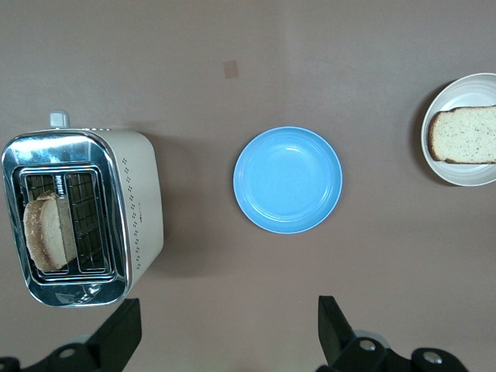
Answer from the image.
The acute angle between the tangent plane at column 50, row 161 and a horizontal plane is 2°.
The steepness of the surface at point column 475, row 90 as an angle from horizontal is 10°.
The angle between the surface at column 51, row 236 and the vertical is 1°.
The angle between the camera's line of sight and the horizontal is 80°.
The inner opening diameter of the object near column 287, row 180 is 0.185 metres.
